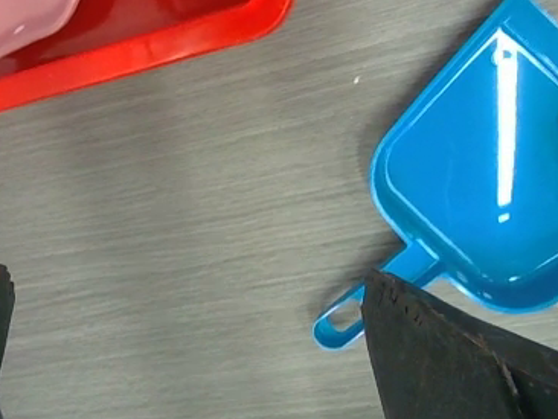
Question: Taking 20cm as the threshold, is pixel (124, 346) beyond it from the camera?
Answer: yes

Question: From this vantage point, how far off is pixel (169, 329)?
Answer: About 35.2cm from the camera.

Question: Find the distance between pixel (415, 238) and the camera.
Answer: Looks like 30.7cm.

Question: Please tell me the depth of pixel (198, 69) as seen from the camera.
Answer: Pixel (198, 69) sits about 30.8cm away.

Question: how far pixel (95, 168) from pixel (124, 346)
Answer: That's roughly 11.2cm.

